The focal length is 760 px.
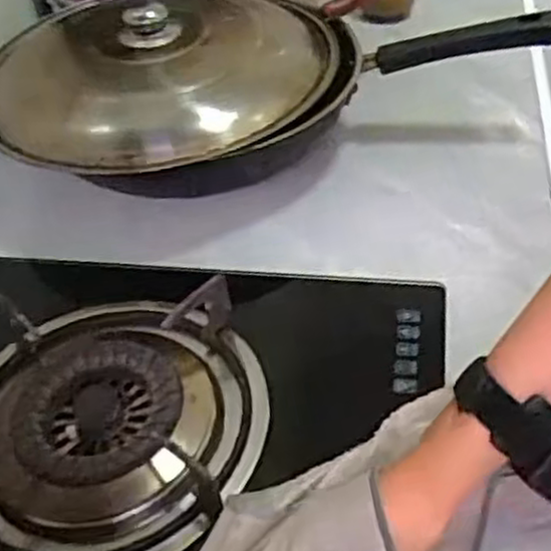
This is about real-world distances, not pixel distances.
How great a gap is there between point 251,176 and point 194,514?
32.7 centimetres

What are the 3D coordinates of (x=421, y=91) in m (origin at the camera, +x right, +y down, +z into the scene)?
(0.155, -0.196, 0.789)

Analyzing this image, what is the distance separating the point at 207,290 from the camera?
0.554 m

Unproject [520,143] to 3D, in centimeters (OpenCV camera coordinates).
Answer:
(24.2, -13.1, 72.7)

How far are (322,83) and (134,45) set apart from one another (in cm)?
18.3

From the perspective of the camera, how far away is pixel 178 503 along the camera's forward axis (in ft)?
1.608

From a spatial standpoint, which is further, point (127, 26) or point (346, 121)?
point (346, 121)

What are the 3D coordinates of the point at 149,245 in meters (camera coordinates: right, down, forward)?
(-0.110, -0.027, 0.670)

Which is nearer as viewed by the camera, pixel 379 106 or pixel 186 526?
pixel 186 526

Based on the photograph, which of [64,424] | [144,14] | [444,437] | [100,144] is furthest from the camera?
[144,14]

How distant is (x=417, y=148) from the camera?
2.445 ft

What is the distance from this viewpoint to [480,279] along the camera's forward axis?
613 mm

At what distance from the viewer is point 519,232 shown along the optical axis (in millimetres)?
649

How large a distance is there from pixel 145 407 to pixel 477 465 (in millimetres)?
240

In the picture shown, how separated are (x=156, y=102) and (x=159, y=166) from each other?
2.98 inches

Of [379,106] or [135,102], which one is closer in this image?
[135,102]

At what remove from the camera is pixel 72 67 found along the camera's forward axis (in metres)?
0.674

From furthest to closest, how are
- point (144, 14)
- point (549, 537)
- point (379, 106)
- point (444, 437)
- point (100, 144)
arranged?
point (379, 106) → point (144, 14) → point (100, 144) → point (549, 537) → point (444, 437)

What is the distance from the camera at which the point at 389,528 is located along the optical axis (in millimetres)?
402

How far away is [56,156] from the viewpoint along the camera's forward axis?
632mm

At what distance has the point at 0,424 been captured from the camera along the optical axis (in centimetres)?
53.0

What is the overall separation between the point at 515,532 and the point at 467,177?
0.358 m

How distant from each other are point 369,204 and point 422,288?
116 mm
